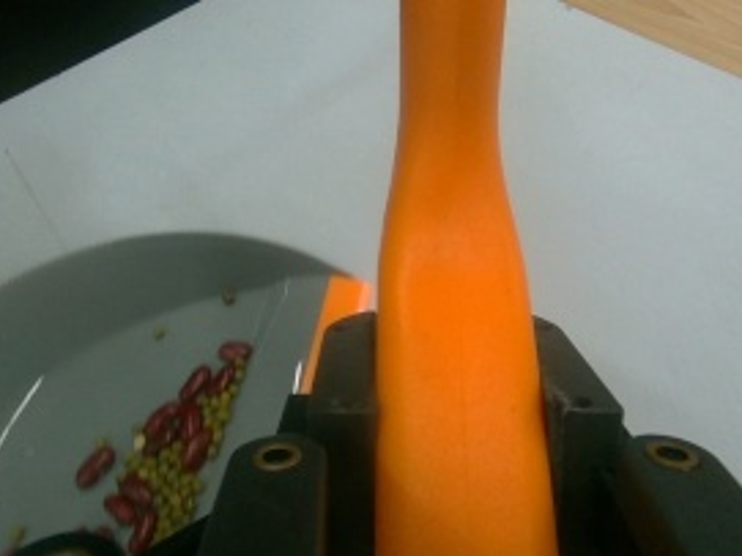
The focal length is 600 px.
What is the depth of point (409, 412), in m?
0.080
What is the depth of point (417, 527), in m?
0.073
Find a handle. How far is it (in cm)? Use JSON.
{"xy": [464, 532], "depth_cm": 7.2}
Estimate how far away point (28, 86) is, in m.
0.378
